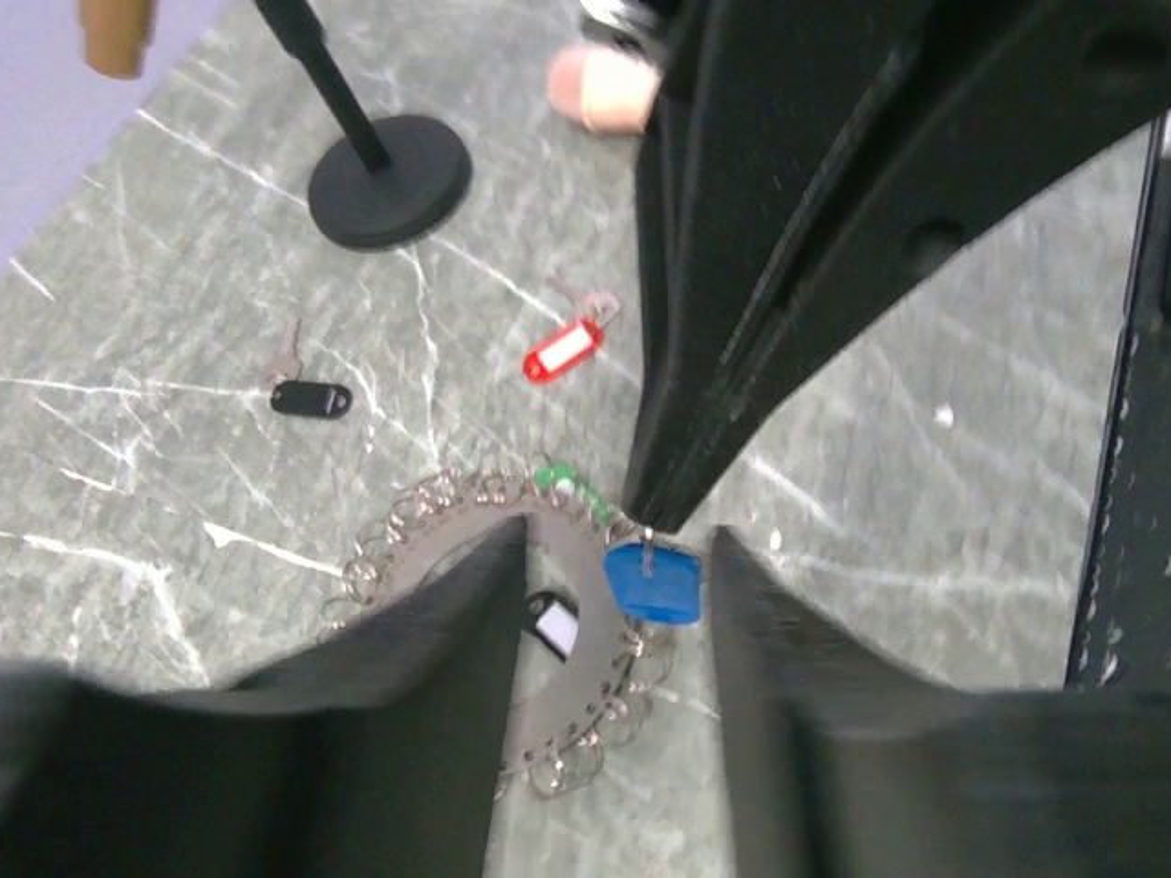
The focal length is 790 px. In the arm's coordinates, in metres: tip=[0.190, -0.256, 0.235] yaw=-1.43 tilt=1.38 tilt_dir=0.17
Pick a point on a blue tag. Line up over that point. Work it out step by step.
Blue tag: pixel (655, 595)
Spot straight below the gripper: (639, 576)
Offset right in the image ≈ 0.004 m
Offset up in the image ≈ -0.004 m
Image right, in the arm's axes = (cos(yaw), sin(yaw)) = (cos(-1.43), sin(-1.43)) = (0.140, -0.990)
Image up, in the arm's axes = (-sin(yaw), cos(yaw)) = (0.990, 0.140)
Move = offset right * image right + offset up * image up = 0.004 * (0.140, -0.990) + (-0.004) * (0.990, 0.140) = (-0.003, -0.005) m
Goal = tip + move = (0.190, -0.256) + (-0.003, -0.005) = (0.187, -0.261) m
Length of the move = sqrt((-0.003)^2 + (-0.005)^2) = 0.006 m
Lined up before moving (within 0.02 m)? 0.006 < 0.02, so yes
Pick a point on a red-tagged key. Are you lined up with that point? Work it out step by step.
Red-tagged key: pixel (569, 346)
Spot straight below the gripper: (639, 576)
Offset right in the image ≈ -0.075 m
Offset up in the image ≈ 0.203 m
Image right, in the arm's axes = (cos(yaw), sin(yaw)) = (cos(-1.43), sin(-1.43)) = (0.140, -0.990)
Image up, in the arm's axes = (-sin(yaw), cos(yaw)) = (0.990, 0.140)
Move = offset right * image right + offset up * image up = -0.075 * (0.140, -0.990) + 0.203 * (0.990, 0.140) = (0.190, 0.103) m
Goal = tip + move = (0.190, -0.256) + (0.190, 0.103) = (0.380, -0.153) m
Length of the move = sqrt(0.190^2 + 0.103^2) = 0.216 m
Lined up (within 0.02 m)? 0.216 >= 0.02, so no
